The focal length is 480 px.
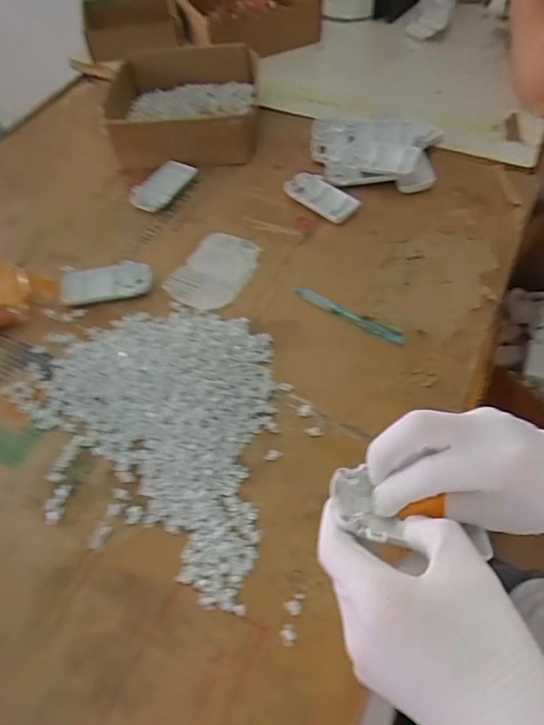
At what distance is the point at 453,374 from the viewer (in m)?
0.474

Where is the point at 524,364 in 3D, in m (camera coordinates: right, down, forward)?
(0.405, 0.003, 0.774)

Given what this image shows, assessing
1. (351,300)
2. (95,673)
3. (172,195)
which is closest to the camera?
(95,673)

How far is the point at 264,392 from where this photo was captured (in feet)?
1.527

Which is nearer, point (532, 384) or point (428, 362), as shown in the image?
point (428, 362)

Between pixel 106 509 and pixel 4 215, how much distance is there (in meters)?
0.433

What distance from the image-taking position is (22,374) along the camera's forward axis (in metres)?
0.488

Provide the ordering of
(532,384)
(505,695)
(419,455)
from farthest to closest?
1. (532,384)
2. (419,455)
3. (505,695)

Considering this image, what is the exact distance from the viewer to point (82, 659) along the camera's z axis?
1.152 feet

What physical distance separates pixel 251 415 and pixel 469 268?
30.8 cm

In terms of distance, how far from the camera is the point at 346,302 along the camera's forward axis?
0.519m

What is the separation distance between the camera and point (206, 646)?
0.358 metres

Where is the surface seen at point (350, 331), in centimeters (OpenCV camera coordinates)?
(8.2, -3.2, 50.1)

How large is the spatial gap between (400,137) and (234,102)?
0.844 feet

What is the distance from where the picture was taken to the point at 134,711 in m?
0.337

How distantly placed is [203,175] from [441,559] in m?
0.556

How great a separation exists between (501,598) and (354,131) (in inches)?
22.75

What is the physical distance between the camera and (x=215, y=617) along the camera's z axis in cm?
36.8

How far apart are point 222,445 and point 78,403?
5.97 inches

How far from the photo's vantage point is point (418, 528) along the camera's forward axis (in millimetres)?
270

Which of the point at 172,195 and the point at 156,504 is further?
the point at 172,195

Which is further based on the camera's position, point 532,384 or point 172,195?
point 532,384

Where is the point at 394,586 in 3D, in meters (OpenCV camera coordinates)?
(0.060, 0.109, 0.235)
